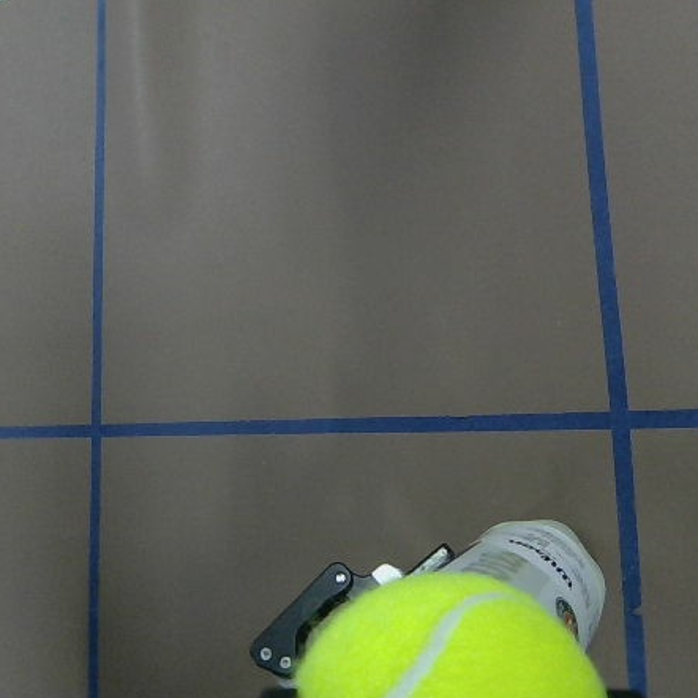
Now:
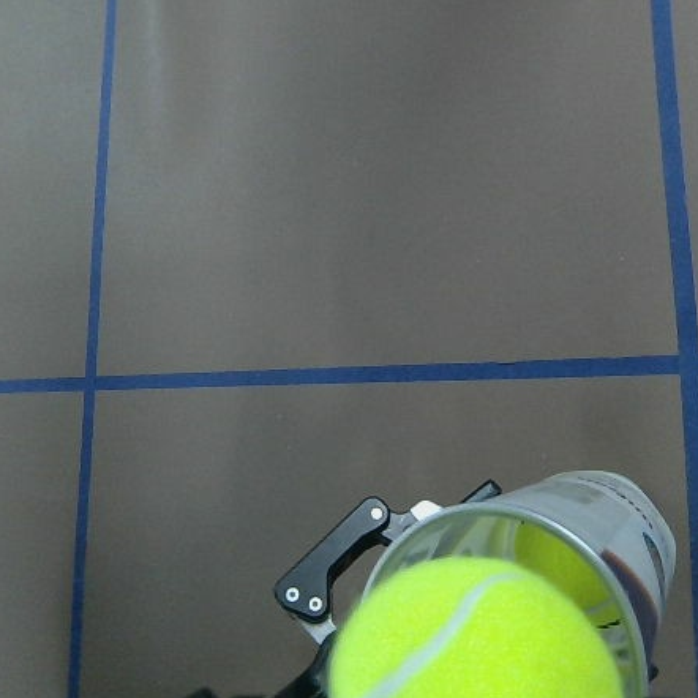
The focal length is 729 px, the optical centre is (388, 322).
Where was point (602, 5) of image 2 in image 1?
[540, 87]
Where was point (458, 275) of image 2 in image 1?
[418, 336]
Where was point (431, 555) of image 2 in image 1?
hidden
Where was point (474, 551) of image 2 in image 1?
hidden
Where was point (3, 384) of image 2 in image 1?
[19, 430]
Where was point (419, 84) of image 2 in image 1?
[379, 158]
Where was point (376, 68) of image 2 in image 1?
[341, 143]
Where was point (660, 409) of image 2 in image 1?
[595, 461]
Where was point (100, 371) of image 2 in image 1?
[104, 419]
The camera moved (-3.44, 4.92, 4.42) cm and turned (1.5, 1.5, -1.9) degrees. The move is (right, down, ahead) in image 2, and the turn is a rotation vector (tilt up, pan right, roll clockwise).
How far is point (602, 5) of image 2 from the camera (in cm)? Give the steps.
Same point in image 1: (540, 87)
Lens distortion: small
Without the rotation = (540, 87) rotated by (-1.5, -1.5, 1.9) degrees = (526, 114)
Disparity in y = 114 - 5 = 109 px
Pixels from centre = 114 - 322 = -208 px
Depth = (focal length * move down - pixels from centre * move ahead) / disparity = (729 * 4.92 - (-208) * 4.42) / 109 = (3586.68 - (-919.36)) / 109 = 4506.04 / 109 = 41.3 cm
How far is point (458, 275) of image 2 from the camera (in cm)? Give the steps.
Same point in image 1: (418, 336)
Lens distortion: small
Without the rotation = (418, 336) rotated by (-1.5, -1.5, 1.9) degrees = (398, 356)
Disparity in y = 356 - 275 = 81 px
Pixels from centre = 356 - 322 = 34 px
Depth = (focal length * move down - pixels from centre * move ahead) / disparity = (729 * 4.92 - 34 * 4.42) / 81 = (3586.68 - 150.28) / 81 = 3436.4 / 81 = 42.4 cm
